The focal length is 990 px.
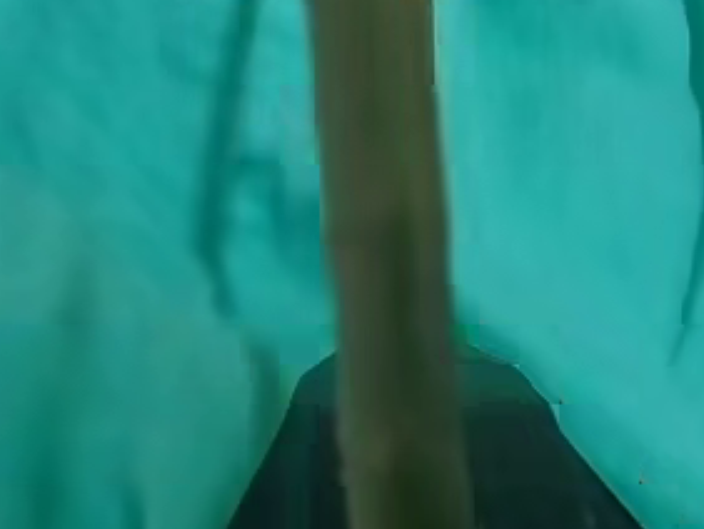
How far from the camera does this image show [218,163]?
0.149m

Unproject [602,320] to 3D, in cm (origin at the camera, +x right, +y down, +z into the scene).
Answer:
(3.6, 0.8, 14.3)

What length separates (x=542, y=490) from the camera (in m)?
0.070

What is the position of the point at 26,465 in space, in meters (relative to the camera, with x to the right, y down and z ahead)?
(-0.040, 0.024, 0.117)

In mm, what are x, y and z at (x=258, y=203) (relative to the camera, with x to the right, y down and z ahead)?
(-14, -9, 147)

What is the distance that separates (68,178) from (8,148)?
0.038 feet

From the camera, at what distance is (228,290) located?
140mm

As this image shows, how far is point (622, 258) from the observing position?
15.1 centimetres

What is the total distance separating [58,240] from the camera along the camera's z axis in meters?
0.134

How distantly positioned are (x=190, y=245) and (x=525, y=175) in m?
0.054

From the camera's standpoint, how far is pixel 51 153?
0.489 feet

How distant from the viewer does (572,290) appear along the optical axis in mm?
145

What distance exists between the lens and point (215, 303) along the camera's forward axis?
0.138 meters

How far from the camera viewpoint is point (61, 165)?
0.485 ft

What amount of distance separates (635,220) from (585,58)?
3.4cm
